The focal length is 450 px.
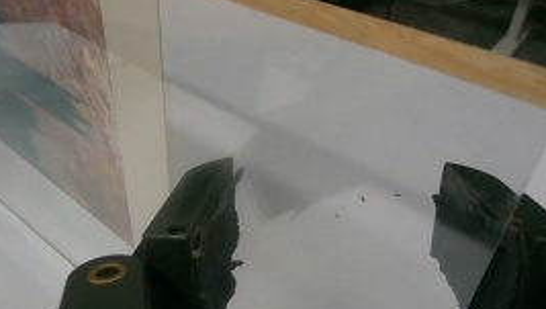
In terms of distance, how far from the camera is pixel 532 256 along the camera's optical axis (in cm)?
6.4

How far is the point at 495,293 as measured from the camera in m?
0.07

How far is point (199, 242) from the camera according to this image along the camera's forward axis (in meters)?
0.07

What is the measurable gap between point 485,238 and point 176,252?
0.05 meters

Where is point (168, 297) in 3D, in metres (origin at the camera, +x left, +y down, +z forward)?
(0.017, 0.023, 0.071)

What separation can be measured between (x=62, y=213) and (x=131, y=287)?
0.22 m

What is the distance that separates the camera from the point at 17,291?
0.22 metres

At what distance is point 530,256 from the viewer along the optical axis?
6.4 centimetres

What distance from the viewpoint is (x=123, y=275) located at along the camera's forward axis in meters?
0.07

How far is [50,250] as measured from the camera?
0.24m

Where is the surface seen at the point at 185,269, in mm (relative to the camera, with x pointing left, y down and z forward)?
(14, 18, 70)

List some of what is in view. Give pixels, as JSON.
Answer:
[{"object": "clear sheet", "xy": [475, 113]}]

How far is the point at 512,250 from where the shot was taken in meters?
0.07
